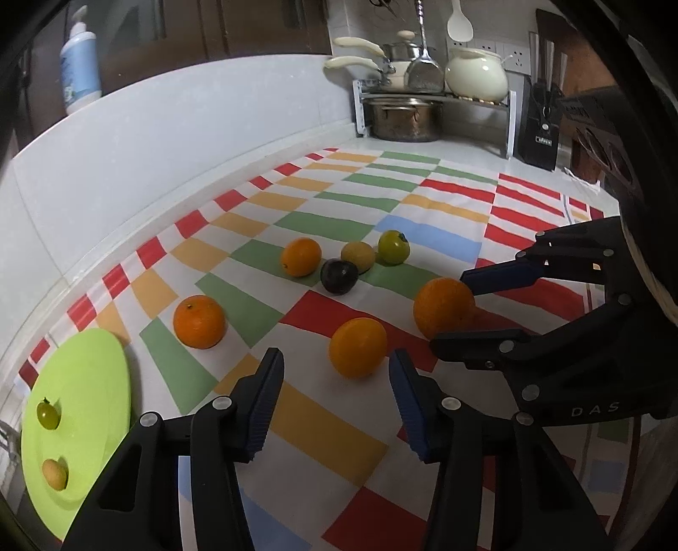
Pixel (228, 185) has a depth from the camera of 14.8 in.
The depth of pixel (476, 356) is 4.1 in.
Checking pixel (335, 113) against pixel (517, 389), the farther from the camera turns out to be pixel (335, 113).
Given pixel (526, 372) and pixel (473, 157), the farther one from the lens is pixel (473, 157).
